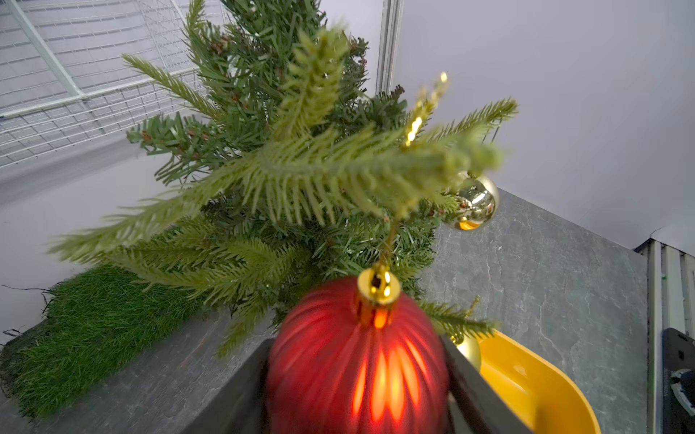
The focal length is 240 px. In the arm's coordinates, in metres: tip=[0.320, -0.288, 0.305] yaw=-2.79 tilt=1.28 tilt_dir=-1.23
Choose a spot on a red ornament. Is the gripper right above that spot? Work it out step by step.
Red ornament: pixel (357, 360)
Where the gripper would land: (350, 351)
Error right in the image ≈ 0.002 m
Error up in the image ≈ -0.013 m
Image right, in the arm's axes = (cos(yaw), sin(yaw)) = (cos(-2.79), sin(-2.79)) = (-0.939, -0.344)
Image up, in the arm's axes = (-sin(yaw), cos(yaw)) = (0.344, -0.939)
Move = error right × image right + error up × image up = 0.002 × (-0.939, -0.344) + (-0.013) × (0.344, -0.939) = (-0.006, 0.012) m
Target = tip + move = (0.320, -0.288) + (-0.006, 0.012) = (0.314, -0.276) m
Length of the move = √((-0.006)² + 0.012²) = 0.013 m
Lined up (within 0.02 m)? 0.013 < 0.02, so yes
